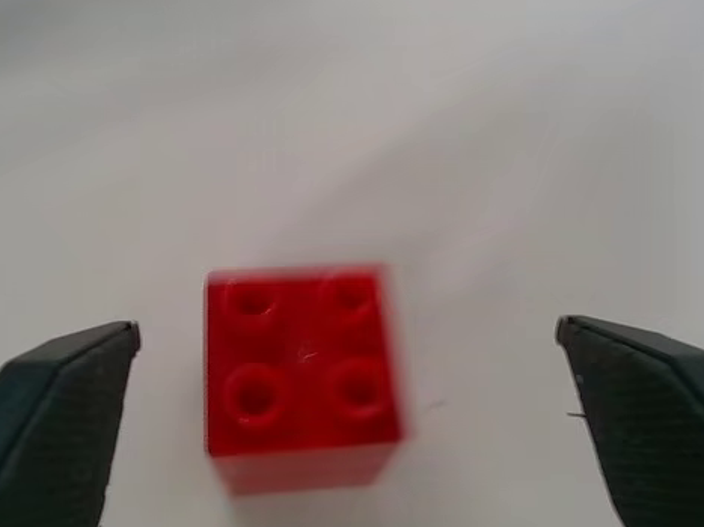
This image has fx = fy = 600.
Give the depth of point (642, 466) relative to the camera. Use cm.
About 7.9 centimetres.
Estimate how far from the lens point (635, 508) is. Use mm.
About 80 millimetres.
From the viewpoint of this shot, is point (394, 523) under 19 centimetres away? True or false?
True.
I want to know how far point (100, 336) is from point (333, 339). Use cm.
About 4.0 centimetres.
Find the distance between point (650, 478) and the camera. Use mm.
About 77 millimetres.
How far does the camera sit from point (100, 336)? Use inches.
About 3.4 inches.
